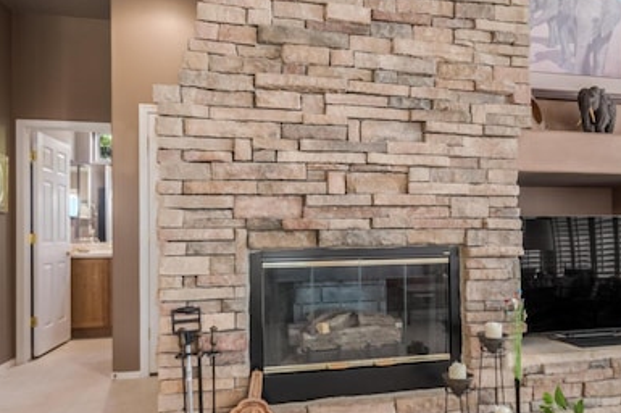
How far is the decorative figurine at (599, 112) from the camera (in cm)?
268.4
